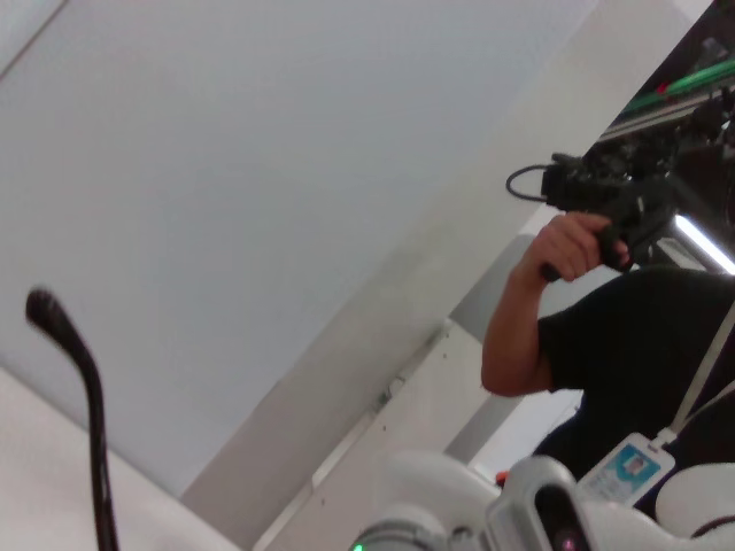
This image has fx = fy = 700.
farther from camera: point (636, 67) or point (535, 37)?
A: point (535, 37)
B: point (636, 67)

B: point (636, 67)

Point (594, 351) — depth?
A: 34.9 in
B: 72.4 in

A: 34.9 in

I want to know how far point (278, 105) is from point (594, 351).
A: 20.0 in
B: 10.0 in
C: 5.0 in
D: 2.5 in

A: 20.0 in

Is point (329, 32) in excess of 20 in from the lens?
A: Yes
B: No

A: Yes

